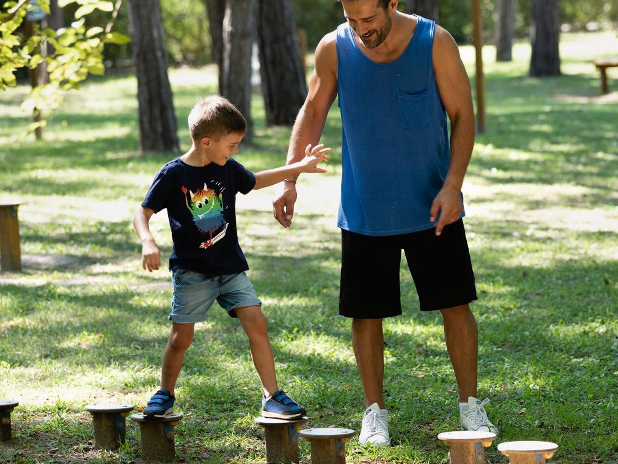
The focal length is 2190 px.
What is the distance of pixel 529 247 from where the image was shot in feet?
65.0

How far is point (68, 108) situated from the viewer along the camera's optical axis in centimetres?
5311

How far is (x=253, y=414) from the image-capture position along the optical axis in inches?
434

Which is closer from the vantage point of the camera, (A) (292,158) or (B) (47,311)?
(A) (292,158)

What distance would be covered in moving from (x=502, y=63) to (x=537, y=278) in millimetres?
54782

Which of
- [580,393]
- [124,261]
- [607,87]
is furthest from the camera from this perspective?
[607,87]

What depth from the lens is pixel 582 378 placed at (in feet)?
39.2

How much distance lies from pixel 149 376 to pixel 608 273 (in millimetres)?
6032

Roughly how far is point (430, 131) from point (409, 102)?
7.6 inches

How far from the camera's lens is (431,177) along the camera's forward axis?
977 cm

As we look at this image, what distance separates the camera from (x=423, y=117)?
31.7ft

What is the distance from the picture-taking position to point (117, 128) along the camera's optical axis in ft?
142

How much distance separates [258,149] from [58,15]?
16020mm

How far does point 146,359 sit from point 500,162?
18.8 m

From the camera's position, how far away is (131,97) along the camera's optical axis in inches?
2296

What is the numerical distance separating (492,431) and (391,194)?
3.97ft

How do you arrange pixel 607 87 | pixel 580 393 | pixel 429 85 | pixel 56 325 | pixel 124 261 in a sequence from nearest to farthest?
pixel 429 85
pixel 580 393
pixel 56 325
pixel 124 261
pixel 607 87

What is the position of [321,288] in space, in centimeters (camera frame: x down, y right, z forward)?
(44, 10, 1707)

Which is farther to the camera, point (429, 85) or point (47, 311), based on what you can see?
point (47, 311)

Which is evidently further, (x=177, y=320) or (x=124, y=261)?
(x=124, y=261)

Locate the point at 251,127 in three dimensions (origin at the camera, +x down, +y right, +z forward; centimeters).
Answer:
(-166, -91, 3487)

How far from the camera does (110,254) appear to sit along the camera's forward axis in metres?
20.8

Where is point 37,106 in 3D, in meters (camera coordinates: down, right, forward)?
(-0.78, -1.68, 13.62)
